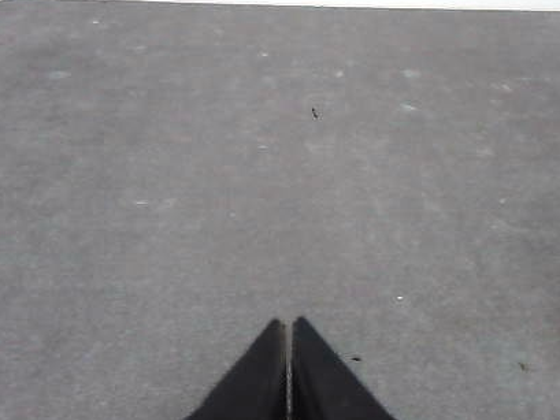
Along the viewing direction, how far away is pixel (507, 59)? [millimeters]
About 585mm.
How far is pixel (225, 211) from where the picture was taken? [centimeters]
About 36.7cm.
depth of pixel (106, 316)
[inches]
About 11.6in.
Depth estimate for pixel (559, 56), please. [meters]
About 0.596m.
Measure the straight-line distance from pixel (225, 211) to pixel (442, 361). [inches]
About 6.0in.
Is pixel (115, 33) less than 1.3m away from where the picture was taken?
Yep.
